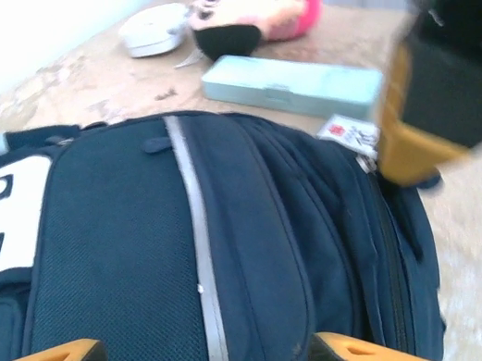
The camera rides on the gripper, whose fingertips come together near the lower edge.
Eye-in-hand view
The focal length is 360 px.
Distance of the backpack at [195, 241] from the gripper fingertips in centimeters? Answer: Roughly 12 cm
